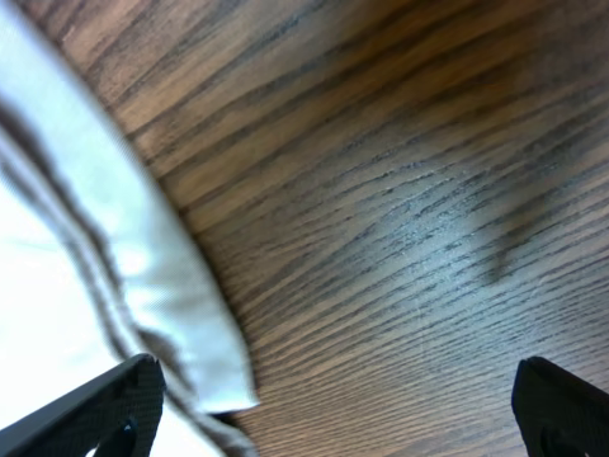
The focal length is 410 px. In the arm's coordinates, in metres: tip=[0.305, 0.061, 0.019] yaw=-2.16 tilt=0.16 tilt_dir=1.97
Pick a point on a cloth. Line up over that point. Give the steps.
Cloth: at (78, 287)
Going straight down, the gripper lands at: (346, 293)
Error right in the image: about -0.086 m
Error up in the image: about -0.007 m
Image right, in the arm's axes = (cos(yaw), sin(yaw)) = (cos(-2.16), sin(-2.16)) = (-0.556, -0.831)
Image up, in the arm's axes = (-sin(yaw), cos(yaw)) = (0.831, -0.556)
Move = error right * image right + error up * image up = -0.086 * (-0.556, -0.831) + (-0.007) * (0.831, -0.556) = (0.042, 0.075) m
Target = tip + move = (0.305, 0.061) + (0.042, 0.075) = (0.347, 0.136) m
Distance to move = sqrt(0.042^2 + 0.075^2) = 0.086 m
Lined up already (within 0.02 m)? 0.086 >= 0.02, so no
